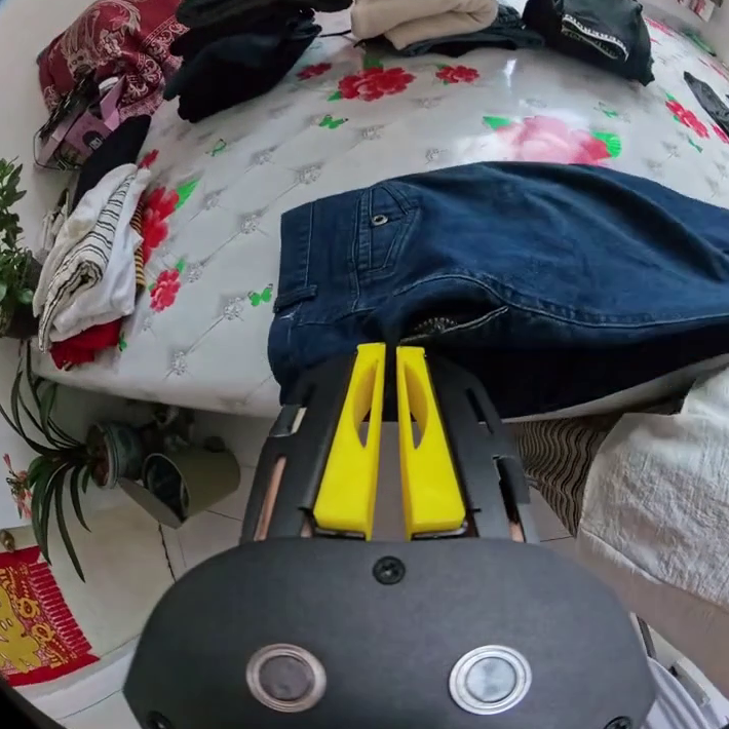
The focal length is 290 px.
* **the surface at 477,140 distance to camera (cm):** 32.2
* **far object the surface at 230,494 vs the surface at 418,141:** surface at 230,494
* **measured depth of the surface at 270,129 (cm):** 41.9
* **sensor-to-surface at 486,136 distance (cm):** 32.0
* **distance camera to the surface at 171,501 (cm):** 91.4
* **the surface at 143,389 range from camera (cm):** 41.3
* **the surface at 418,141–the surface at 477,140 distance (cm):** 9.0
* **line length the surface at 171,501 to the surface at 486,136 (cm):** 140.1
